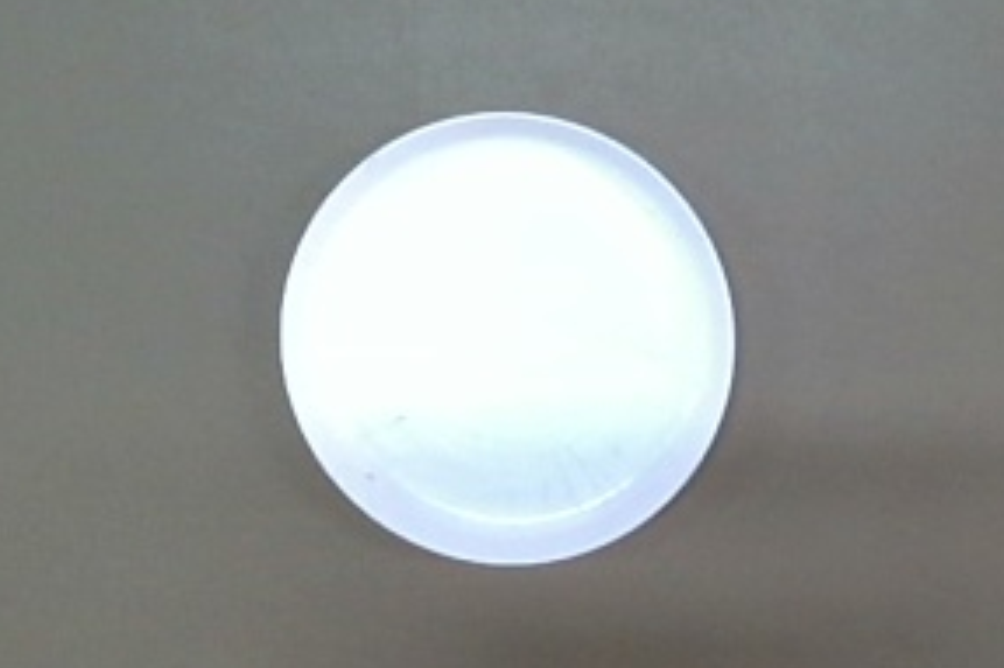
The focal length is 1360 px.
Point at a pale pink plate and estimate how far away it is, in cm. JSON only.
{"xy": [512, 337], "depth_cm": 56.1}
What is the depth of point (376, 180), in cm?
54.1
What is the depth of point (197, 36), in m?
0.543
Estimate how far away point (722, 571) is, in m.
0.587
